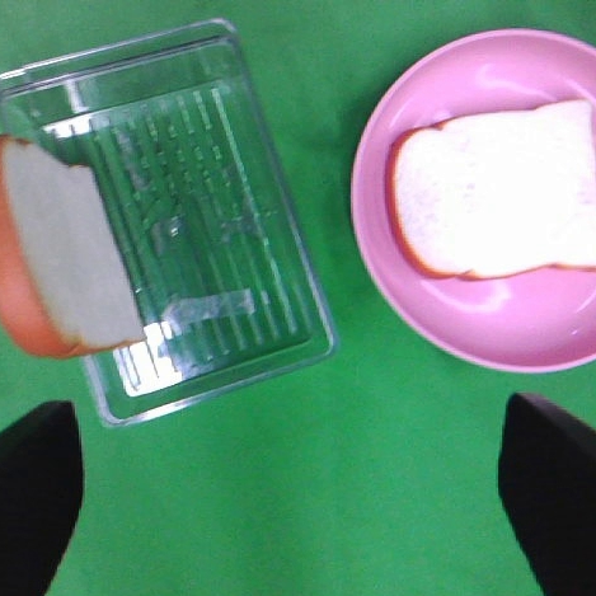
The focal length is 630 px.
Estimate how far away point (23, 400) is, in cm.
37.5
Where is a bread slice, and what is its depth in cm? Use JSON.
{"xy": [493, 197], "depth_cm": 38.4}
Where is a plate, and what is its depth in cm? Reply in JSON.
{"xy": [541, 320], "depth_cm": 40.4}
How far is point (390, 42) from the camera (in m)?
0.404
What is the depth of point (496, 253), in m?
0.381
